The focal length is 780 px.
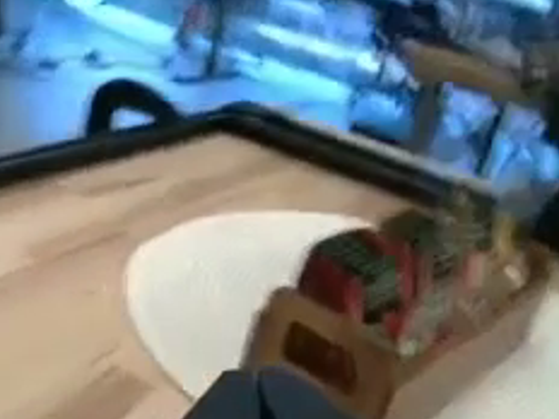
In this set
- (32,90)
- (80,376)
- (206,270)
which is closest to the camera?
(80,376)

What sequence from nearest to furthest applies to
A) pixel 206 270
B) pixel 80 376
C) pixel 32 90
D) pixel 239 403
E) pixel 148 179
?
1. pixel 239 403
2. pixel 80 376
3. pixel 206 270
4. pixel 148 179
5. pixel 32 90

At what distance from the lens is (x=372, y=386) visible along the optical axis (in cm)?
36.4

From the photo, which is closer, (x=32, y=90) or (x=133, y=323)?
(x=133, y=323)

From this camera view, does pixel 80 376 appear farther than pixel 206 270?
No

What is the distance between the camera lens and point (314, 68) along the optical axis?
398.3 cm

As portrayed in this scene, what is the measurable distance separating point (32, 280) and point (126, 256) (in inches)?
3.03

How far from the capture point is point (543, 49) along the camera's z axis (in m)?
0.610

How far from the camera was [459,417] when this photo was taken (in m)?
0.418

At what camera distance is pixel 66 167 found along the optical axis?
24.57 inches

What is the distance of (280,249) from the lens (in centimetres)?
60.0

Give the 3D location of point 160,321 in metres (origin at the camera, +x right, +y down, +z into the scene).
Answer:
(-0.070, 0.066, 0.451)

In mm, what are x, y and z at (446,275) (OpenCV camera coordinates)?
(93, 38, 452)

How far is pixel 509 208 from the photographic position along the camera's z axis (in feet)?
2.489

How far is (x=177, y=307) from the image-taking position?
0.473 m

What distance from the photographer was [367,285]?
39.4cm

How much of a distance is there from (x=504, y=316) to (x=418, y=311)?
3.48 inches

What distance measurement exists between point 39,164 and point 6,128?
2.443 m

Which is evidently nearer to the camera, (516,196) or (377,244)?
(377,244)

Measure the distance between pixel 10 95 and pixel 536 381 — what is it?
3.130 metres

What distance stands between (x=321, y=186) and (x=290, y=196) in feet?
0.189

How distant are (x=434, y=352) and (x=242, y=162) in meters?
0.403

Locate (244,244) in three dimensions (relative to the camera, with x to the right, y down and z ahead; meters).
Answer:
(-0.027, 0.027, 0.587)
